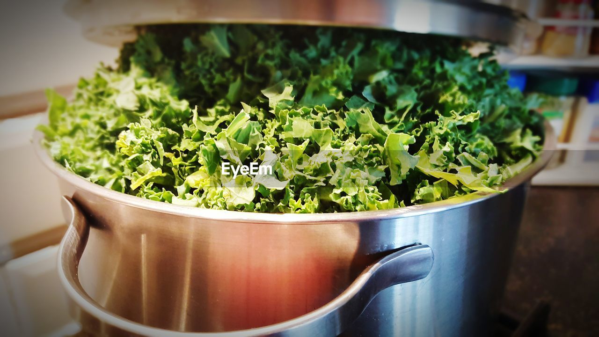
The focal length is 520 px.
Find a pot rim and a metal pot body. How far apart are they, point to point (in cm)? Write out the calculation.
Pot rim: at (295, 217), depth: about 21.6 cm
Metal pot body: at (289, 266), depth: about 23.0 cm
Offset across the image: about 2.3 cm
Depth offset = 23.0 - 21.6 = 1.4 cm
Total distance = sqrt(offset across the image^2 + depth offset^2) = sqrt(2.3^2 + 1.4^2) = 2.7 cm
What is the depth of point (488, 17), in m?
0.326
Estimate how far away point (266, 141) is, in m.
0.259
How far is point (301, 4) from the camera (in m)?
0.283
